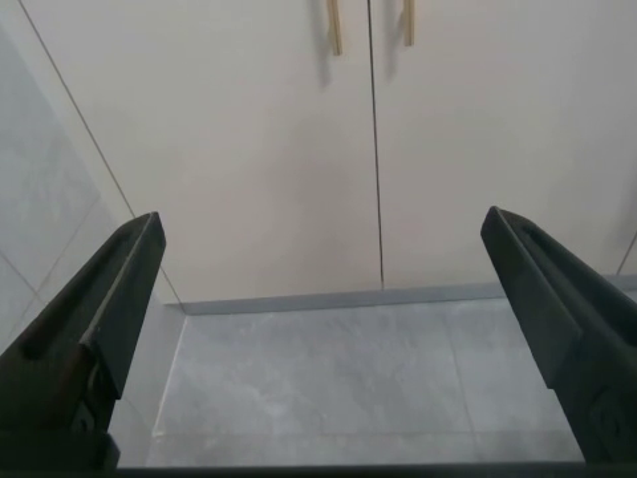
What's the distance to the spot at column 429, row 296 from the camera position? (Unit: m) Leave out the unit.
0.897
What's the distance to the double doors @ column 374, row 146 from the camera position? (Unit: m) Leave out the unit.
0.613
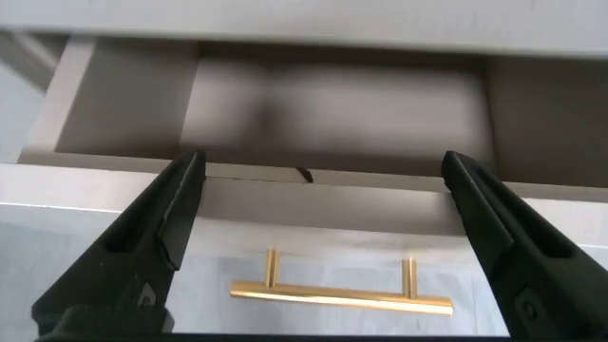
What's the distance to the spot at column 488, row 112 from the camera position? (Unit: m) Leave out the unit.
0.314
What's the distance to the spot at column 335, row 92 from the camera position? (Unit: m) Leave out the unit.
0.319
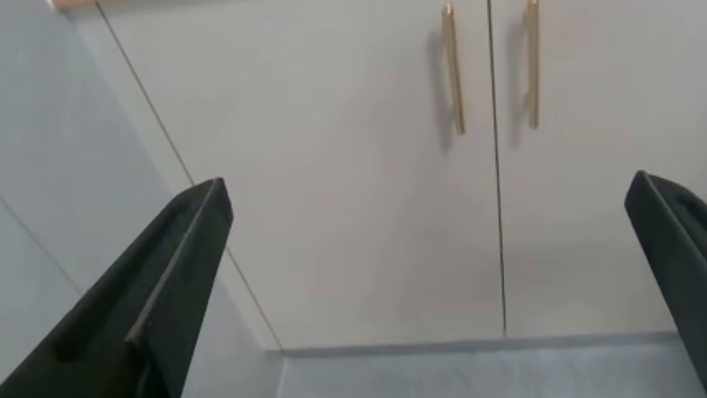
What's the distance to the cabinet doors @ column 359, row 162 from the camera position? (Unit: m) Leave out the unit.
0.673
What's the distance to the spot at column 288, row 180 from the camera position? (Unit: m) Leave out the unit.
0.704
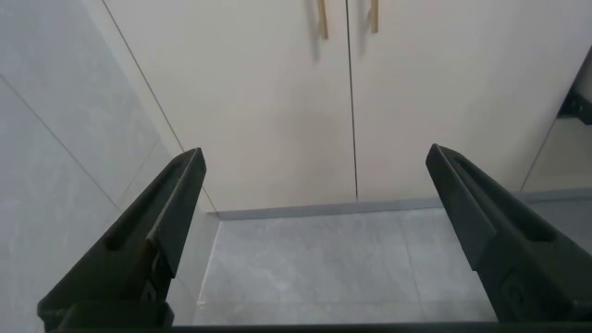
What's the distance to the double cabinet doors @ column 277, row 92 from the camera position? (Unit: m) Leave out the unit.
0.595
What's the distance to the grey floor tiles @ column 323, row 268 from the camera position? (Unit: m) Leave out the unit.
0.802
